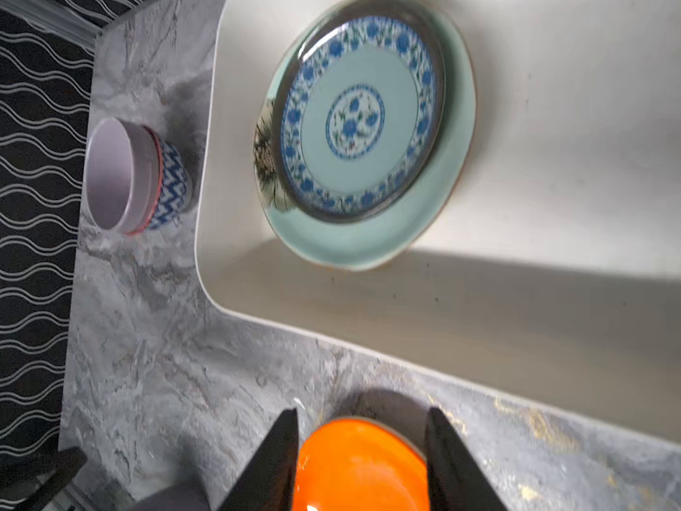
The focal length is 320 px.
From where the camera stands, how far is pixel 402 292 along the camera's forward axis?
0.253 meters

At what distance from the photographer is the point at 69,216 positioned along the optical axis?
0.638 metres

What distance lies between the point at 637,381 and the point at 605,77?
0.550 feet

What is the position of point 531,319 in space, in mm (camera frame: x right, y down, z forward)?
(124, 39, 201)

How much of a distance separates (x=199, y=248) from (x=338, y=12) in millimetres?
210

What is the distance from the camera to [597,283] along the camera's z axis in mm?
181

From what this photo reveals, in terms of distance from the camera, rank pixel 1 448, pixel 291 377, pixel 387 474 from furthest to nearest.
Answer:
pixel 1 448 > pixel 291 377 > pixel 387 474

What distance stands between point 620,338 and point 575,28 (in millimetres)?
180

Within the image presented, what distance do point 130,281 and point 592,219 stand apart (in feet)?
1.799

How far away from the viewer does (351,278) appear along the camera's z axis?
279 millimetres

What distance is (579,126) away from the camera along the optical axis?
187 millimetres

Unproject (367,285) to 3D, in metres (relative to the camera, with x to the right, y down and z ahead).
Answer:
(0.023, 0.023, 0.270)

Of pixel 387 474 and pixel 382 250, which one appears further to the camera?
pixel 387 474

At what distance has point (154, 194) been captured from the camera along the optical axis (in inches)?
13.66

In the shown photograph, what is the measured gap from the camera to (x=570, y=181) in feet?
0.618

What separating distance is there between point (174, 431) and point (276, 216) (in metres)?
0.301

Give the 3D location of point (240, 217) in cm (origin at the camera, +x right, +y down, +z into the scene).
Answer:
(-9.1, -3.4, 30.1)

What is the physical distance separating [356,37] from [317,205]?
0.413 ft

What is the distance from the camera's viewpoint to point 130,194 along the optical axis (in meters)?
0.330

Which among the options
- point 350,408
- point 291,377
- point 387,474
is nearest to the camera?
point 387,474

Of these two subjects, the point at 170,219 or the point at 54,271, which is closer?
the point at 170,219

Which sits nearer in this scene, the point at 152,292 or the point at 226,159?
the point at 226,159

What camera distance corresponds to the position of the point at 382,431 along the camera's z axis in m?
0.237
